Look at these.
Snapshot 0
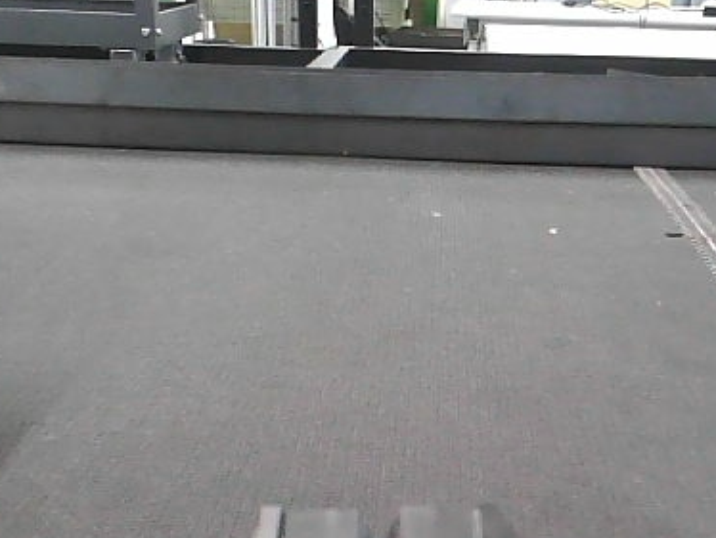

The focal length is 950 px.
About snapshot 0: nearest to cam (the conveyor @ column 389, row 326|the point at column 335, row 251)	the conveyor @ column 389, row 326
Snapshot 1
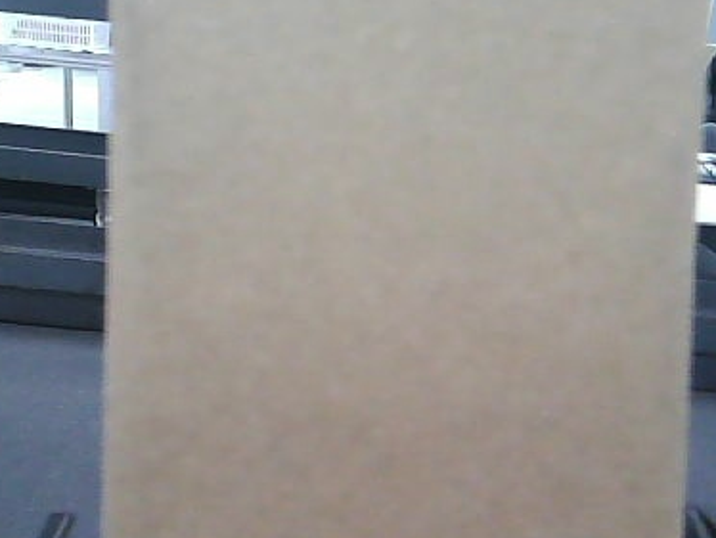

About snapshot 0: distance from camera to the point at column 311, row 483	15.1 inches
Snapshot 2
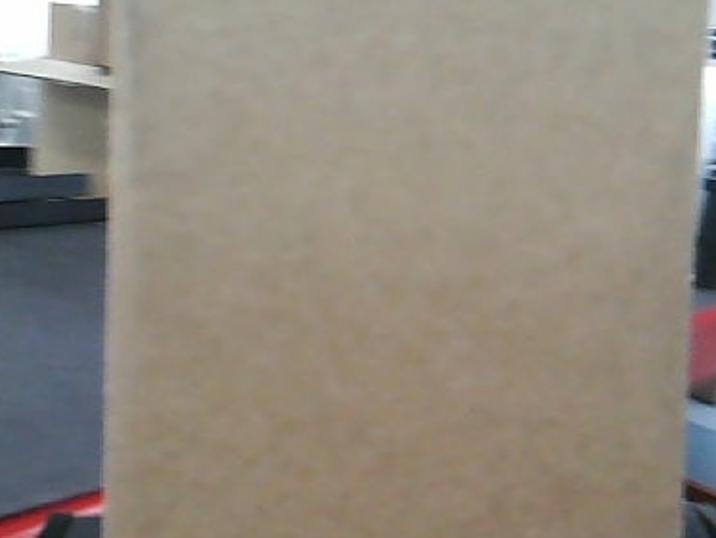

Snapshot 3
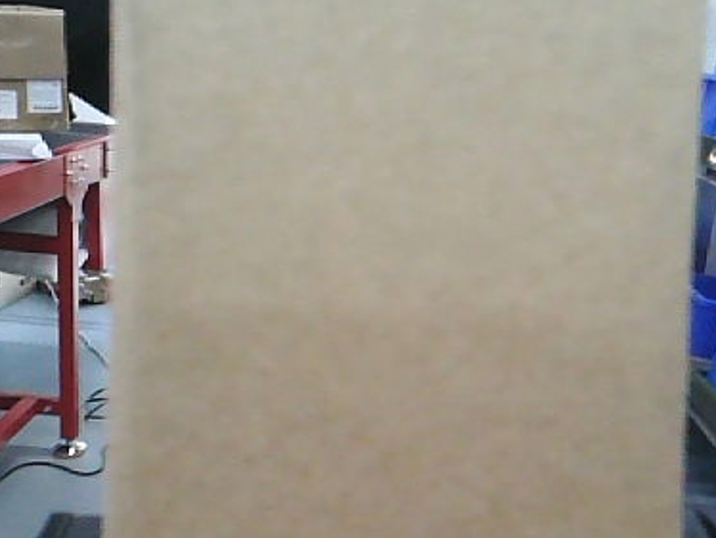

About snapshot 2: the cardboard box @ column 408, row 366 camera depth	4.2 inches
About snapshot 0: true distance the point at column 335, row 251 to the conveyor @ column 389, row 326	5.1 inches
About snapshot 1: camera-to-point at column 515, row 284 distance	3.4 inches
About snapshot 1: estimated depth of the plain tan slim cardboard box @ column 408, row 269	3.4 inches
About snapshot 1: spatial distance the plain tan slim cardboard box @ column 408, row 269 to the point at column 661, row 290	0.9 inches
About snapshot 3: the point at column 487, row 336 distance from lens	3.1 inches
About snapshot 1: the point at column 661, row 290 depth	3.4 inches
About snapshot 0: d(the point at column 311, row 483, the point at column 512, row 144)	23.3 inches
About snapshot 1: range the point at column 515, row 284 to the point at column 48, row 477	25.3 inches
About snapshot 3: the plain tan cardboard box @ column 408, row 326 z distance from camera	3.1 inches
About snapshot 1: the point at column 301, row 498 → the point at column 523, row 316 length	1.0 inches
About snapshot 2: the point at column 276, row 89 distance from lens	4.1 inches
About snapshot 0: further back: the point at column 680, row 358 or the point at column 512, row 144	the point at column 512, row 144
